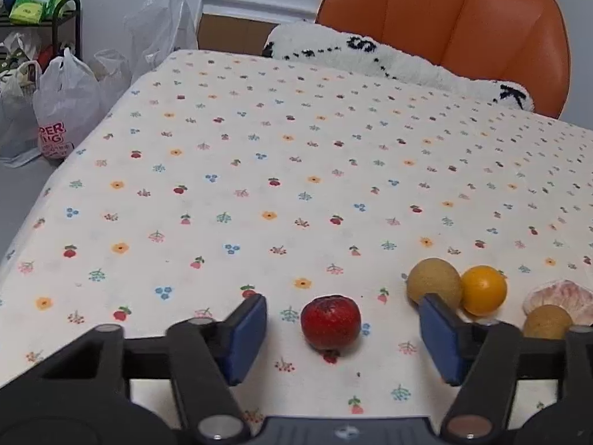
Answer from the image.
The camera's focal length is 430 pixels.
To hold on to the brown round fruit at [432, 280] with a single half-width crop, which side should I cut away, left or right?
Options: left | right
left
Would shifting the red fruit at [331, 321] to the right, in the camera's view, reduce its clearance from the brown round fruit at [432, 280]?
Options: yes | no
yes
If I pad the canvas so the white fluffy cushion at [406, 61] ends up centred, which side needs the extra padding, left or right?
Options: left | right
right
